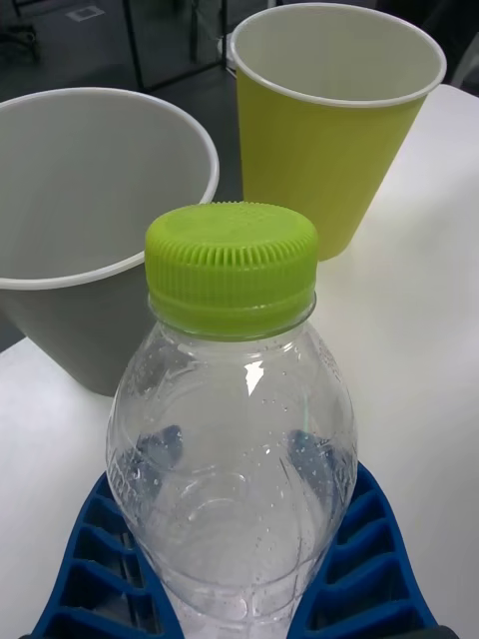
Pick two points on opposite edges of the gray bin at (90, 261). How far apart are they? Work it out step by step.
Physical span ≈ 28.2 cm
Opposite edges: (109, 89), (109, 394)
Apparent span = 394 - 89 = 305 px
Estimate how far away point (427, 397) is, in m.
0.43
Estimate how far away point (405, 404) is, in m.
0.42
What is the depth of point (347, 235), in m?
0.51
